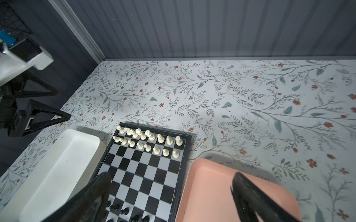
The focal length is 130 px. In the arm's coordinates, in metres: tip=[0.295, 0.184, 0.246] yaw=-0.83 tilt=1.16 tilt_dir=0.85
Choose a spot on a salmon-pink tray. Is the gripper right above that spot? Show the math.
Salmon-pink tray: at (212, 191)
Going straight down, the gripper lands at: (196, 202)
Offset right in the image ≈ 0.035 m
Offset up in the image ≈ 0.016 m
Image right, in the arm's axes = (cos(yaw), sin(yaw)) = (cos(-0.83), sin(-0.83)) = (0.675, -0.738)
Image up, in the arm's axes = (-sin(yaw), cos(yaw)) = (0.738, 0.675)
Move = offset right * image right + offset up * image up = 0.035 * (0.675, -0.738) + 0.016 * (0.738, 0.675) = (0.035, -0.015) m
Goal = tip + move = (0.295, 0.184) + (0.035, -0.015) = (0.330, 0.169) m
Length of the move = sqrt(0.035^2 + (-0.015)^2) = 0.038 m
Lined up (within 0.02 m)? 0.038 >= 0.02, so no
